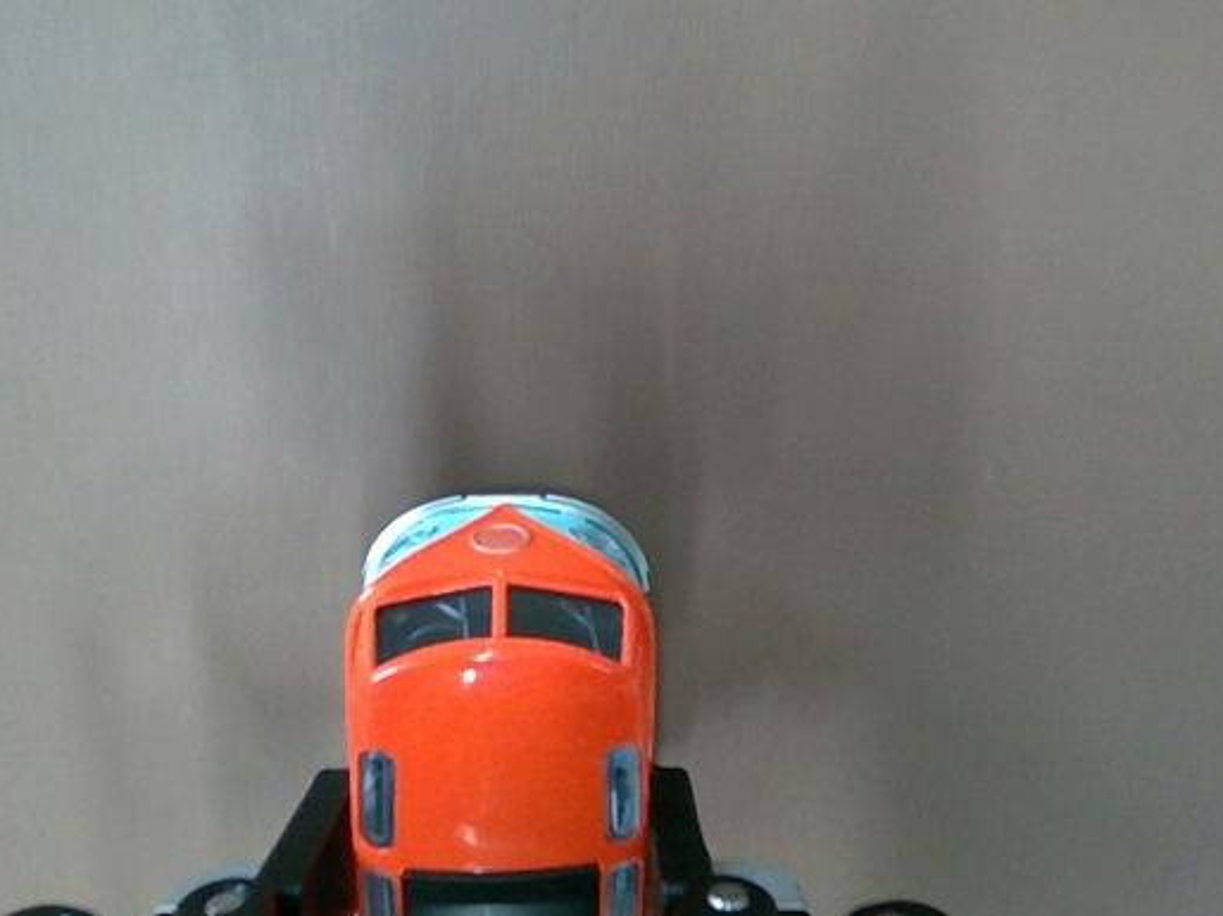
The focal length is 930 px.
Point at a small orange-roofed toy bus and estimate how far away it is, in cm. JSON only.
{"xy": [498, 622], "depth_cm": 12.7}
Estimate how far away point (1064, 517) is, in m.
0.179
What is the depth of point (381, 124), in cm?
15.6
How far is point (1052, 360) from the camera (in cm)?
17.3
